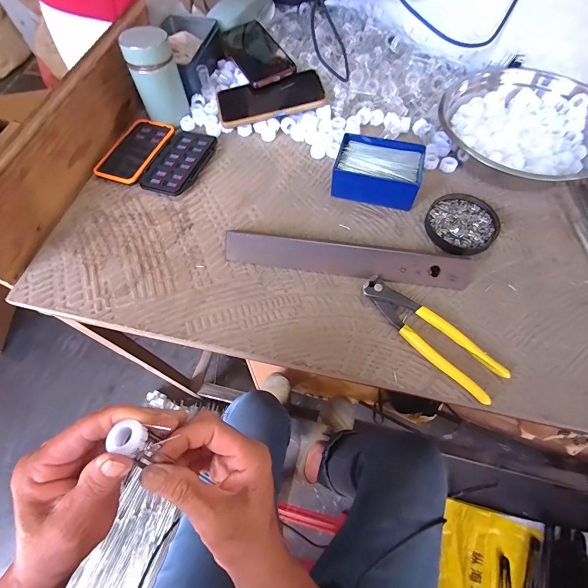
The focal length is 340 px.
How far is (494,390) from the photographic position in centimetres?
33.4

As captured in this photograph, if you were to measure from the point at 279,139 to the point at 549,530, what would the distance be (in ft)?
4.05

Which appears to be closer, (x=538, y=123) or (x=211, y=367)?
(x=538, y=123)

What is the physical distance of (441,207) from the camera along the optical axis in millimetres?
437

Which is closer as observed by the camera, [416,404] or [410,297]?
[410,297]

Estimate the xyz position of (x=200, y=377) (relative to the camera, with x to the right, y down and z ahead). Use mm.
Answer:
(-281, 250, 1006)

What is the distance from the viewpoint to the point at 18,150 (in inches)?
15.17

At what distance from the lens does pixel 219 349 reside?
0.36m

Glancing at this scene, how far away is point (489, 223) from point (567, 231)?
0.340 ft

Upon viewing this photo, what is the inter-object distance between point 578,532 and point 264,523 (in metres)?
1.22

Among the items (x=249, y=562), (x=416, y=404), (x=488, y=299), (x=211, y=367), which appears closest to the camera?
(x=249, y=562)

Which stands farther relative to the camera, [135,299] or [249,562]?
[135,299]

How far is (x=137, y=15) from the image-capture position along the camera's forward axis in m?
0.52

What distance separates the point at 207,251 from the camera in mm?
426

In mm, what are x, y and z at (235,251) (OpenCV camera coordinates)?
(-72, -52, 412)

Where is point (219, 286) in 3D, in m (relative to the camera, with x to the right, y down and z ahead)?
(-0.089, -0.009, 0.401)

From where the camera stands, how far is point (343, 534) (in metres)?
0.50

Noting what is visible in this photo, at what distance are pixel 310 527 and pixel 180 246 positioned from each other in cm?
81.9

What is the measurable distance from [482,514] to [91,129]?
4.142ft

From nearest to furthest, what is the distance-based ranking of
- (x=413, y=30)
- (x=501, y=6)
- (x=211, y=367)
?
(x=501, y=6), (x=413, y=30), (x=211, y=367)

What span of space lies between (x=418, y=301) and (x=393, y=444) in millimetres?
296

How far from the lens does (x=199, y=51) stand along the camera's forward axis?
0.54m

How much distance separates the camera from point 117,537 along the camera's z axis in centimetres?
83.1
